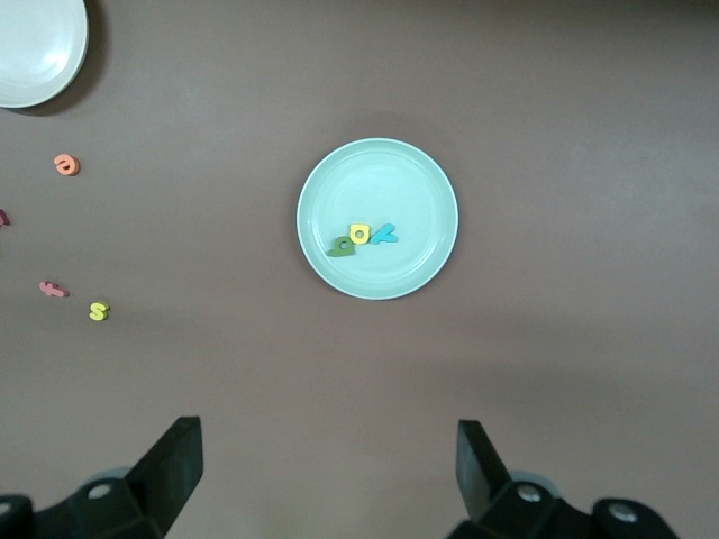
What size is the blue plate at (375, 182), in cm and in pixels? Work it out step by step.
Actual size ≈ 19.8 cm
Edge pixels: (377, 138), (377, 299)
Size in pixels = 299 − 138 = 161 px
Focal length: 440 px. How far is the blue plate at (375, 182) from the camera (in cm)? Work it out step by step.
Distance = focal length × actual size ÷ size in pixels = 440 × 19.8 ÷ 161 = 54.1 cm
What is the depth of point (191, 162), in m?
0.554
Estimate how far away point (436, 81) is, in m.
0.529
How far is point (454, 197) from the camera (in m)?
0.527
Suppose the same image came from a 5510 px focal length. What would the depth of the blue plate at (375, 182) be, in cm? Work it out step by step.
Distance = focal length × actual size ÷ size in pixels = 5510 × 19.8 ÷ 161 = 677.6 cm
